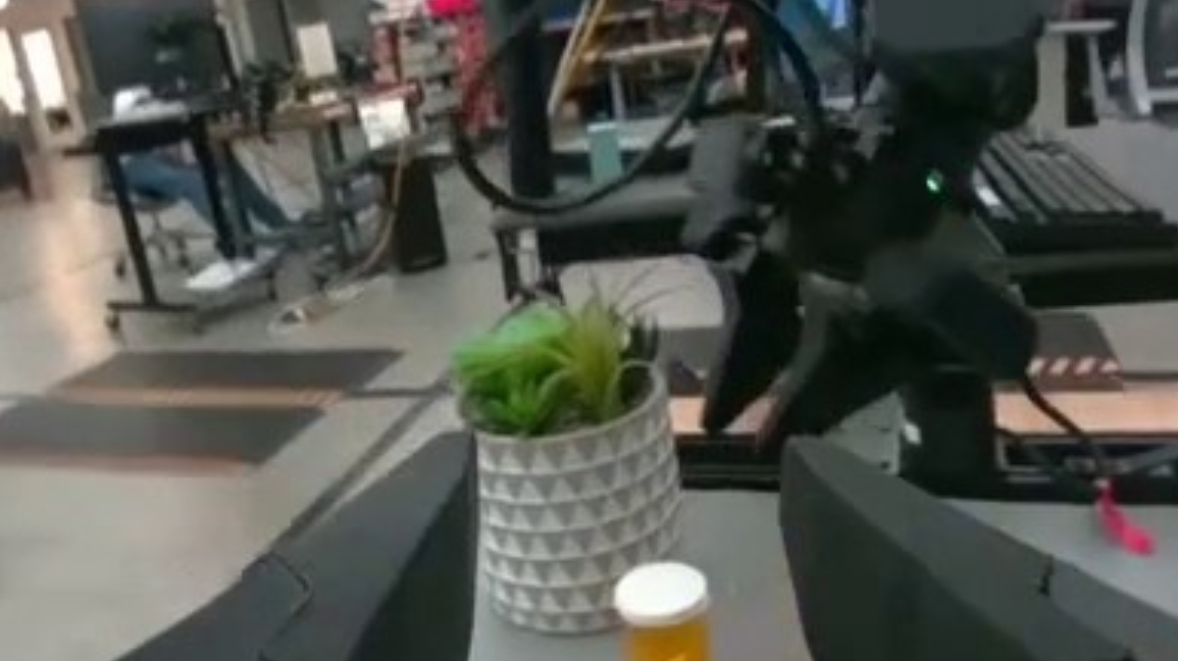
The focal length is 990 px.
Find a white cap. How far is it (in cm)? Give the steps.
Location: (662, 589)
Edges: (616, 595), (708, 595)
Span in pixels = 708 - 616 = 92 px
Physical span ~ 4.3 cm
Depth = focal length * physical span / span in pixels = 990 * 4.3 / 92 = 46.3 cm
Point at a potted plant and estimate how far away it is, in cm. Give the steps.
Location: (558, 384)
Edges: (550, 305), (593, 629)
Span in pixels = sqrt((593 - 550)**2 + (629 - 305)**2) = 327 px
Physical span ~ 18.2 cm
Depth = focal length * physical span / span in pixels = 990 * 18.2 / 327 = 55.1 cm
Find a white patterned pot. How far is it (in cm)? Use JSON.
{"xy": [579, 491], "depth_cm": 52.6}
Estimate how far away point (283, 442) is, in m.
2.86
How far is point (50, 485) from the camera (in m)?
2.82
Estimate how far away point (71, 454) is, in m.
3.01
